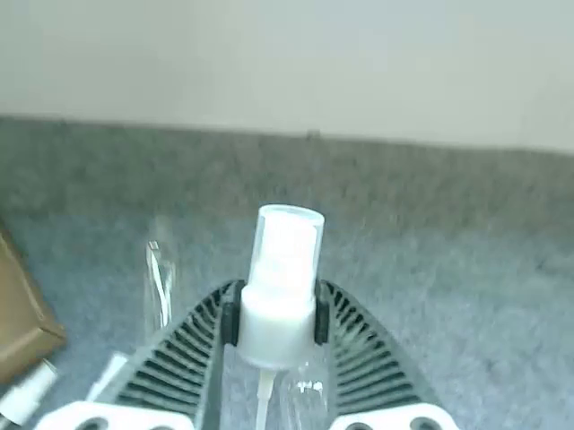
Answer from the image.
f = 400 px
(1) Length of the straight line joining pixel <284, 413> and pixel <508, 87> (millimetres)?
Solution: About 320 mm.
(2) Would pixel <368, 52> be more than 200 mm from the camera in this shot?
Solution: yes
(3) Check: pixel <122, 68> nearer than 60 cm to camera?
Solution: yes
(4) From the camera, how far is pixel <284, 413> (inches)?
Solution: The depth is 11.8 in.
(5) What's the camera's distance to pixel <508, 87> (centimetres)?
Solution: The camera is 34.4 cm from pixel <508, 87>.
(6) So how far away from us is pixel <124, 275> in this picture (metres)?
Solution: Pixel <124, 275> sits about 0.345 m away.
